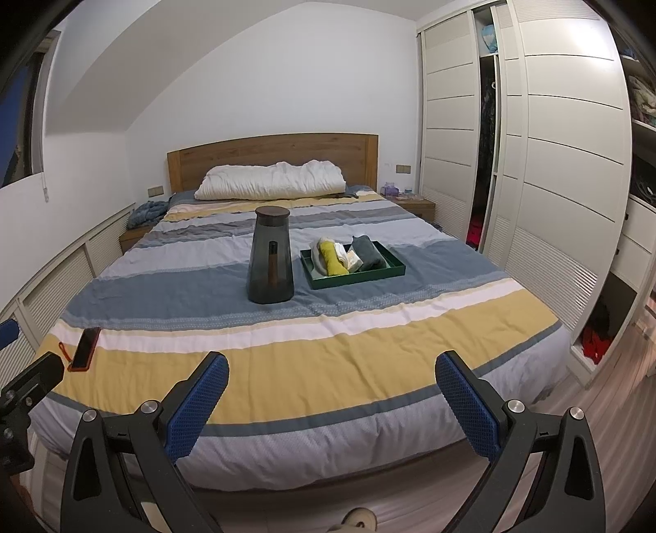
**Give the depth of the wooden headboard relative to the camera.
[A] 265.5 cm [B] 170.3 cm [C] 109.2 cm [D] 414.1 cm**
B

**Give the depth of the white pillow relative to the camera.
[A] 64.8 cm [B] 135.3 cm**
B

**Give the depth of the green tray relative to the camera.
[A] 7.3 cm [B] 15.9 cm [C] 34.8 cm [D] 76.1 cm**
D

**Give the depth of the tall dark grey jug relative to the camera.
[A] 105.6 cm [B] 184.1 cm [C] 320.9 cm [D] 60.6 cm**
D

**What's your best estimate of how long the tall dark grey jug is?
[A] 8.2 cm [B] 14.0 cm [C] 23.8 cm [D] 40.5 cm**
C

**Determine whether the tall dark grey jug is wider than 5 cm.
[A] Yes [B] No**
A

